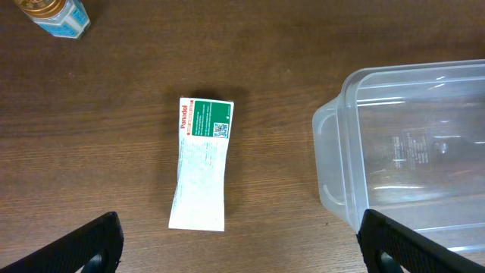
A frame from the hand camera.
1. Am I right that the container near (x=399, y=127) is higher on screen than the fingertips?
yes
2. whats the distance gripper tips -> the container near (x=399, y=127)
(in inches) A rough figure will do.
10
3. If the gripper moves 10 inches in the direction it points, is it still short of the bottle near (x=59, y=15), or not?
no
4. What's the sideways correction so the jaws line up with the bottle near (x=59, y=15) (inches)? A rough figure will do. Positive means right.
-6
